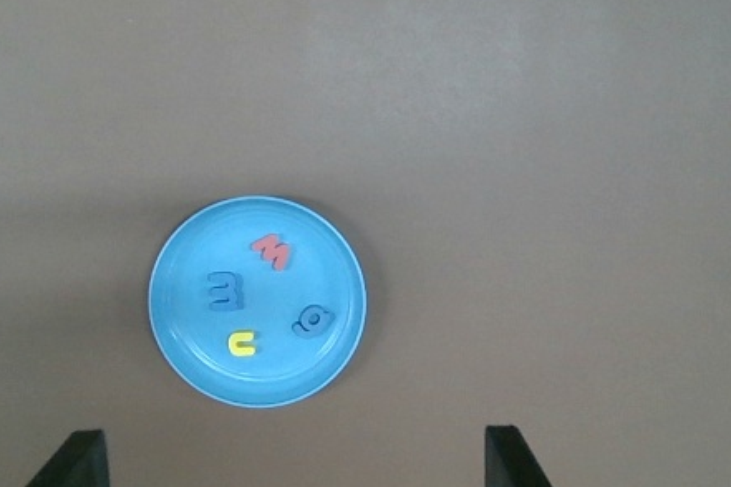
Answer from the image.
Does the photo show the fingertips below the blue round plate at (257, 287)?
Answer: Yes.
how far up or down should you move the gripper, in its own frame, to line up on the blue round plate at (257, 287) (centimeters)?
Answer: The gripper should go 6.9cm down.
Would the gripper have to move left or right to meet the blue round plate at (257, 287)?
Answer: Hmm, left.
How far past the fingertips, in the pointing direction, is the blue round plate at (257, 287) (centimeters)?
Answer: 43.2cm forward.
